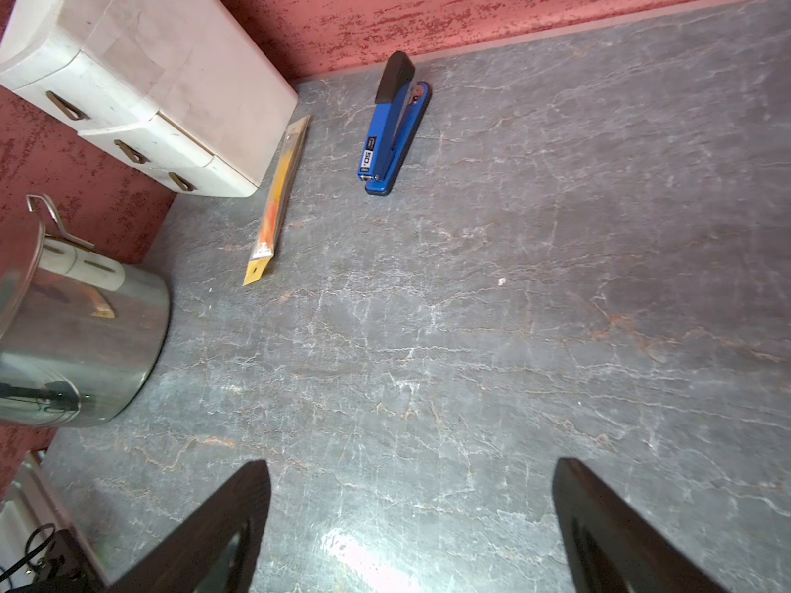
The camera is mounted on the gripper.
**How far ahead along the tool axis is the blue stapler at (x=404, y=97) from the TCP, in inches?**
Close to 15.2 inches.

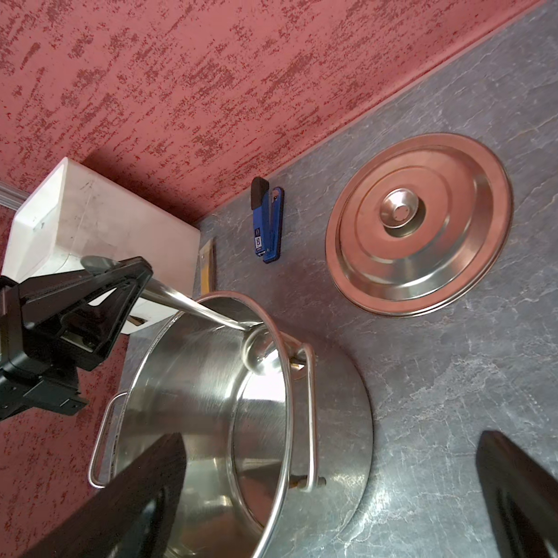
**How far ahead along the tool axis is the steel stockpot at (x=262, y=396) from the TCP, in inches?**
Close to 11.1 inches.

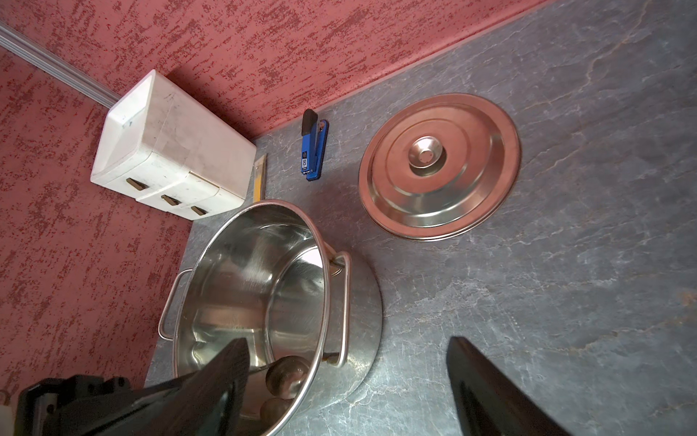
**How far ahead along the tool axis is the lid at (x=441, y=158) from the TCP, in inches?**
Close to 12.8 inches.

